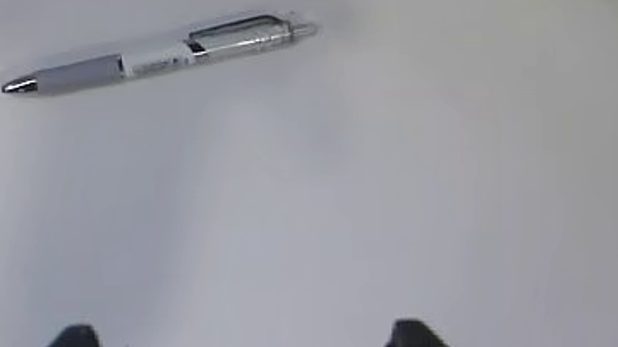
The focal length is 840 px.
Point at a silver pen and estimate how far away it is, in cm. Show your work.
Pixel: (256, 35)
Opposite edges: (4, 92), (311, 22)
Size in pixels = sqrt((311 - 4)**2 + (92 - 22)**2) = 315 px
Actual size ~ 14.8 cm
Distance = focal length * actual size / size in pixels = 840 * 14.8 / 315 = 39.5 cm
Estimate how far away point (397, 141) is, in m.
0.41
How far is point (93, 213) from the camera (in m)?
0.39
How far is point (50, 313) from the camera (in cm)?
38.2
